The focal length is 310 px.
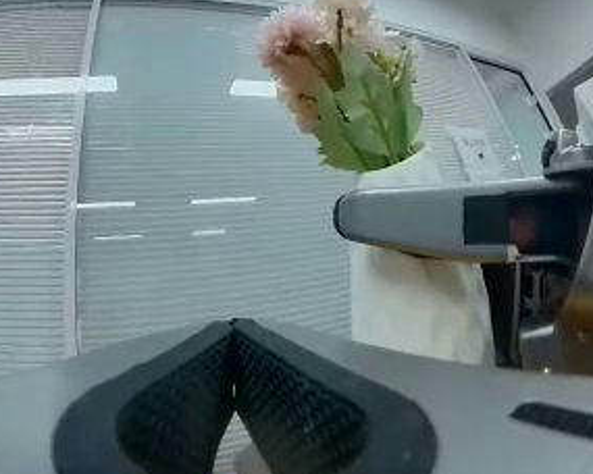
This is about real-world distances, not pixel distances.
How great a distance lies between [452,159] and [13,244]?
5.682 ft

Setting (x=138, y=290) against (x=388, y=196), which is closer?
(x=388, y=196)

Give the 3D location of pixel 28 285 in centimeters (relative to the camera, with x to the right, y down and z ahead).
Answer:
(-69.1, 17.0, 65.6)

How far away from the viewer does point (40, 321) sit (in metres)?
0.657

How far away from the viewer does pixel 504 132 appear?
5.576 feet

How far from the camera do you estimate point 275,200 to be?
39.69 inches

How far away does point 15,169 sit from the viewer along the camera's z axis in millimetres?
677

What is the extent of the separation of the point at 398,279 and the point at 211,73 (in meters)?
1.118

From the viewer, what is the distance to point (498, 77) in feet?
6.585

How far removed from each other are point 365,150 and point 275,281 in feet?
2.636

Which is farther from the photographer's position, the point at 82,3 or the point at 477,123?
the point at 477,123

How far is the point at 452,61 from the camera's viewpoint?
170.1 centimetres

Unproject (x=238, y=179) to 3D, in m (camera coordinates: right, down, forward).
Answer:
(-0.182, -0.179, 0.971)

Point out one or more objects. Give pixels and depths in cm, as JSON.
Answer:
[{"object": "flowers", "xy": [346, 86], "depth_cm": 16.8}]

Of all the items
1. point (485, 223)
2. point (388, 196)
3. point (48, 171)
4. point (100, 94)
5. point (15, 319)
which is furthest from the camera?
point (100, 94)

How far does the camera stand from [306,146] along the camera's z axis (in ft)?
3.618

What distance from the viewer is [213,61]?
3.380 feet

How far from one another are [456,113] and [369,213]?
174.0 cm
